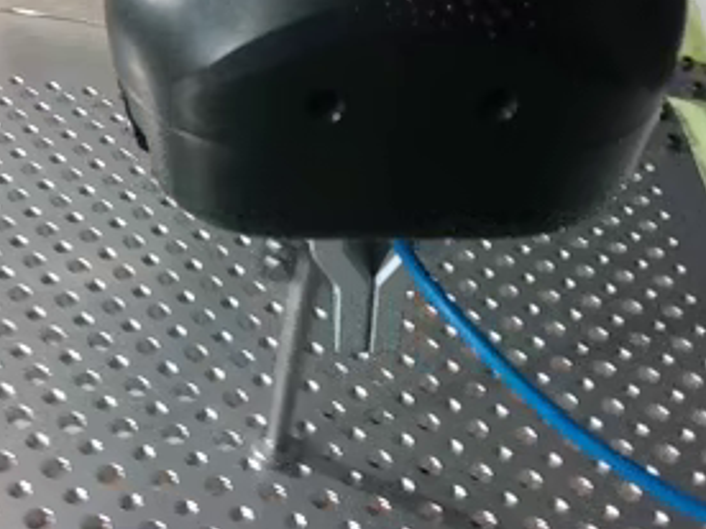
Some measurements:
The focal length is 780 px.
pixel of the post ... (280, 387)
